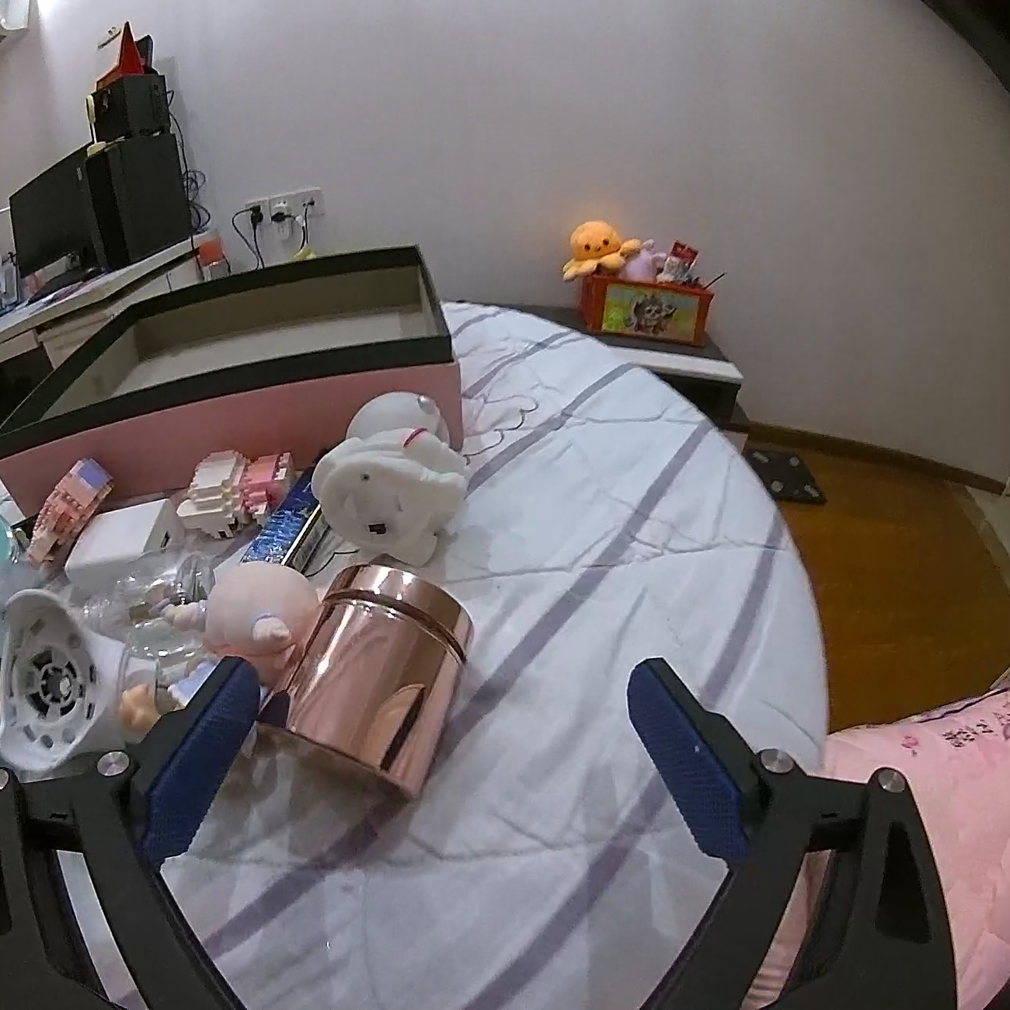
Question: Would a camera move just long enough to touch the rose-gold metal canister be too short to touch the white plush bear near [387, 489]?
Answer: Yes

Question: If someone denied that the rose-gold metal canister is farther from the camera than the white plush bear, would they be right or wrong?
Answer: Right

